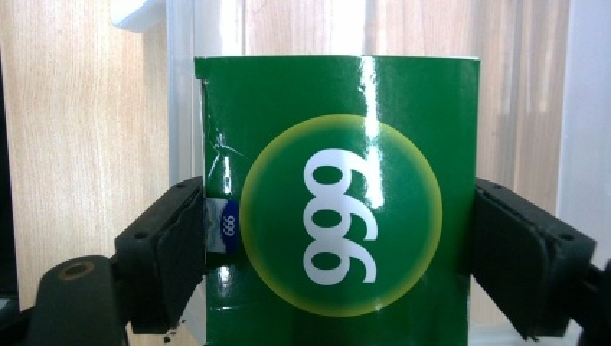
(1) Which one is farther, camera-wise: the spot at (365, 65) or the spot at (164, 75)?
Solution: spot at (164, 75)
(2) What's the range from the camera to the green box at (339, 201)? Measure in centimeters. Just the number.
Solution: 7.8
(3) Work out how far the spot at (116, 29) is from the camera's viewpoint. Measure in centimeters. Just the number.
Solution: 19.1
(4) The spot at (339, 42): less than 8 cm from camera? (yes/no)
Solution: No
